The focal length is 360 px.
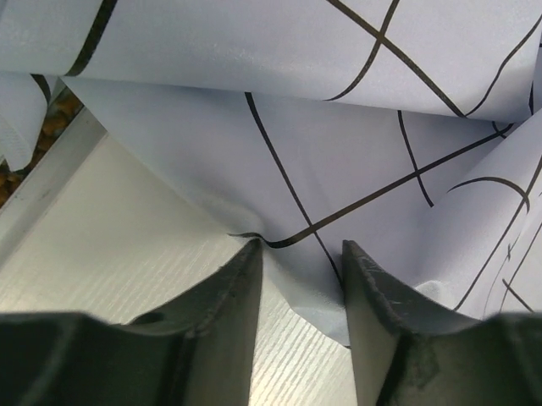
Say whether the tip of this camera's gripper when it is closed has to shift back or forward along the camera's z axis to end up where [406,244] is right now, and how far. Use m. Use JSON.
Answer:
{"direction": "forward", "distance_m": 0.026}

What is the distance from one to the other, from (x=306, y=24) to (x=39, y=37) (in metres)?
0.074

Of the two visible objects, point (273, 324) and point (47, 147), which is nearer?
point (47, 147)

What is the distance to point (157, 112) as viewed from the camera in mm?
128

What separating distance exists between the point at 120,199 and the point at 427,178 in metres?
0.152

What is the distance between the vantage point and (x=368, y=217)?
17.9 centimetres

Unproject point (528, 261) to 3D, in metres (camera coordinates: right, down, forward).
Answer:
(0.217, 0.050, 0.285)

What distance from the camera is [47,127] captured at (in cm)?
13.9

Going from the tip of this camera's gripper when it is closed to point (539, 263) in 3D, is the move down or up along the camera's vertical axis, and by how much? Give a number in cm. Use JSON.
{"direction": "down", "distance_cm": 3.5}

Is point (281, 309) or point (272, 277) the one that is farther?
point (281, 309)

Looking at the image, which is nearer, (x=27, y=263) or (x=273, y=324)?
(x=27, y=263)

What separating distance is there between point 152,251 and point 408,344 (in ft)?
0.429

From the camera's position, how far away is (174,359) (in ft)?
0.162

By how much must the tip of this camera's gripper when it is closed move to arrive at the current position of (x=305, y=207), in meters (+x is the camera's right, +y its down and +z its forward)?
(0.002, -0.016, 0.010)

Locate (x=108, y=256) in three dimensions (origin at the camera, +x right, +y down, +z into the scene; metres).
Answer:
(-0.064, 0.021, 0.150)

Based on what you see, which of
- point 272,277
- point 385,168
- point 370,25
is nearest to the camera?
point 370,25

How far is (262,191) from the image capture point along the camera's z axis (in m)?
0.146

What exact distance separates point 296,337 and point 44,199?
131 millimetres

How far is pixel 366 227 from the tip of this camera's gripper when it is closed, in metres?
0.046

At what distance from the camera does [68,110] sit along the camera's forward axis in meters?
0.141

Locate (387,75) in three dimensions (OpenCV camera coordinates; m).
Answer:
(0.046, -0.051, 0.141)

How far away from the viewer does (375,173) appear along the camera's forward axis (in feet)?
0.589

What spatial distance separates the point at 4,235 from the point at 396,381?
0.138 meters

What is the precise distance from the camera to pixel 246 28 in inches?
4.28

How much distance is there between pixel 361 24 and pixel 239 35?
4.7 cm

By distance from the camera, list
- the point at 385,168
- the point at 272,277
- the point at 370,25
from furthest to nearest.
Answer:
the point at 385,168, the point at 272,277, the point at 370,25

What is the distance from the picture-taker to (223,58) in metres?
0.111
